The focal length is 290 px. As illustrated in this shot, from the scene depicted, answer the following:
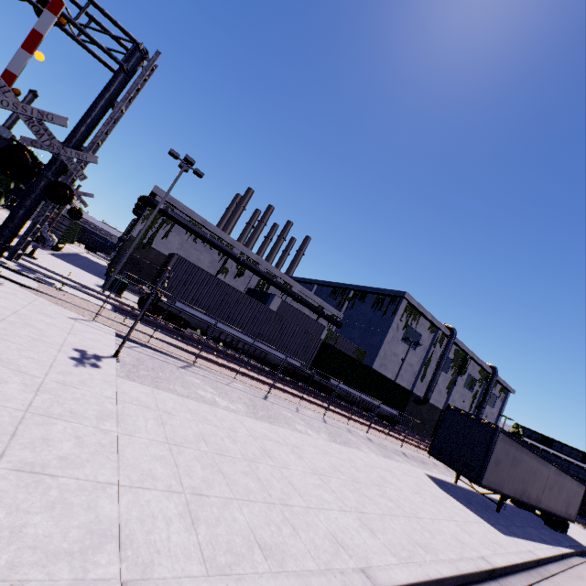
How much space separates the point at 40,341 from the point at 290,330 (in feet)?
51.6

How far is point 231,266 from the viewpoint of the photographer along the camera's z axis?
3634cm

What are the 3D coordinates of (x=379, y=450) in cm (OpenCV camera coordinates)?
(491, 896, 1662)

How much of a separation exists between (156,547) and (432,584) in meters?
5.27

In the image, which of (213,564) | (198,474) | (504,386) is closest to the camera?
(213,564)

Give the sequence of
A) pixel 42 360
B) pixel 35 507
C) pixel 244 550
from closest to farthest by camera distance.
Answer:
pixel 35 507, pixel 244 550, pixel 42 360

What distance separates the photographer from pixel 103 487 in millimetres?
3488

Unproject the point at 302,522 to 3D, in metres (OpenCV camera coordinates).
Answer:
(0.16, 3.86, 4.93)

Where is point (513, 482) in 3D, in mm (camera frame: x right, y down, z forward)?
(11262, 9670, 14984)

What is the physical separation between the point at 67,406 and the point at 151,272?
99.4 feet

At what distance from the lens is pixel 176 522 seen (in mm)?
3533

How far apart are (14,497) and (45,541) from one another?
597 mm

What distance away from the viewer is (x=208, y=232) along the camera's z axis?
3488 cm

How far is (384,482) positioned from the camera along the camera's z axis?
9.61 meters

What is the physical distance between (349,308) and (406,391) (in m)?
18.8

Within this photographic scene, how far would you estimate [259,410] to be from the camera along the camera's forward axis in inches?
453

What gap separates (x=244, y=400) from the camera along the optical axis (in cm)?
1153

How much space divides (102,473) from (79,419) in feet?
4.13

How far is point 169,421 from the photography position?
600cm

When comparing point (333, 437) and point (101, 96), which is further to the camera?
point (333, 437)

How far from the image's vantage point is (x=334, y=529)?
17.2 ft

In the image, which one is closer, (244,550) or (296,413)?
(244,550)

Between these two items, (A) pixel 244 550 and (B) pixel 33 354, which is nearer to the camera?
(A) pixel 244 550
